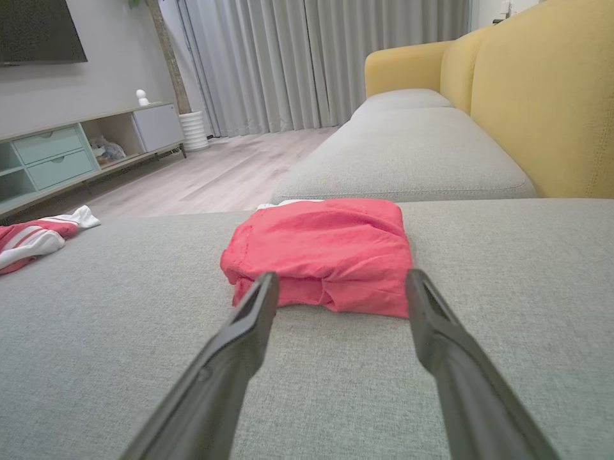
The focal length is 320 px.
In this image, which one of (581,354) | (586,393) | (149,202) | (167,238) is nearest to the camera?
(586,393)

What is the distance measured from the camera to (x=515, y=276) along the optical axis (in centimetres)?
24.9

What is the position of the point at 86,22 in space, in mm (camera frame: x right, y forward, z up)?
(-1715, 2653, 1614)

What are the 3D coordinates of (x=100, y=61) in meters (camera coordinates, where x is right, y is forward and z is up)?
(-1.667, 2.766, 1.369)

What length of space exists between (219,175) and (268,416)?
7.701 ft

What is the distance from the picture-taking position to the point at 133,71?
3076mm

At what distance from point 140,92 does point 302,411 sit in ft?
11.097

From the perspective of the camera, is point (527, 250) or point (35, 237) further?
point (35, 237)

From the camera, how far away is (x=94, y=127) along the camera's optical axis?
2661 mm

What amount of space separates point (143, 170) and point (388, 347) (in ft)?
10.394

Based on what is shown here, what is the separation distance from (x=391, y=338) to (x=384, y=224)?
0.105 m

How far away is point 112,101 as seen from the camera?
9.416 feet

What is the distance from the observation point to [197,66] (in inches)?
153.60

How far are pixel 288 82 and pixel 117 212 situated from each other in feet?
8.253

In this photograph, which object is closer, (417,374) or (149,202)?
(417,374)

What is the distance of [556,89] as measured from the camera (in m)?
0.583

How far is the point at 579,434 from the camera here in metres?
0.138

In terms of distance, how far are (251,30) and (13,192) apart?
2754 mm

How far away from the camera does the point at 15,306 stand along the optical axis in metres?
0.349

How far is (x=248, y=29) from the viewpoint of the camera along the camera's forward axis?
3.597 metres

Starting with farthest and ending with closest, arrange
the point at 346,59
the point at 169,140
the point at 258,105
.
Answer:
the point at 258,105 > the point at 346,59 > the point at 169,140

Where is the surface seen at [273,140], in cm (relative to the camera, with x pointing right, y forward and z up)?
(-34.3, 343.5, 93.6)
